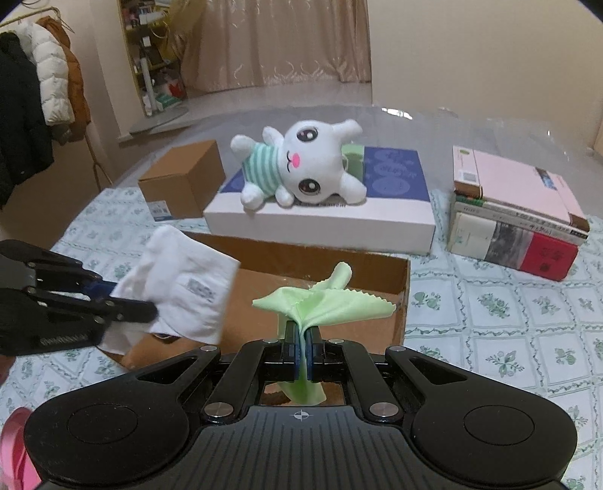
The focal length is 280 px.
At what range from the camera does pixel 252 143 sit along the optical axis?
0.383 m

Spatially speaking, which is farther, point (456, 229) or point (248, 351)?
point (456, 229)

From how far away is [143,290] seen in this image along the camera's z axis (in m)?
0.202

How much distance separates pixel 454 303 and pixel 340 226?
18.7 cm

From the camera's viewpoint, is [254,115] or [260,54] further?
[260,54]

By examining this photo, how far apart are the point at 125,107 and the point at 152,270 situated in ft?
5.727

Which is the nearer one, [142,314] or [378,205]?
[142,314]

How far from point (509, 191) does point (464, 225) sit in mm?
91

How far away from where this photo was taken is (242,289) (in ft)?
1.245

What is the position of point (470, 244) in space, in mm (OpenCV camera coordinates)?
(250, -24, 361)

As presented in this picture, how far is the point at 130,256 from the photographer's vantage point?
0.465 metres

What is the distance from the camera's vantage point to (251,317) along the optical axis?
13.56 inches

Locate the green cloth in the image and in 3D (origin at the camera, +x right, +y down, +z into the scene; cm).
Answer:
[320, 301], at (1.0, 2.1, 14.3)

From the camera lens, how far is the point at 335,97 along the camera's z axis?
46.82 inches

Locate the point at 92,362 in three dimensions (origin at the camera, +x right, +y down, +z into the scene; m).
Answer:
(-0.298, 0.145, 0.305)

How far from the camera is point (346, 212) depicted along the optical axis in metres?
0.383

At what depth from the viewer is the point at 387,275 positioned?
32.2cm

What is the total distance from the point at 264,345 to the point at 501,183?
41.5 cm
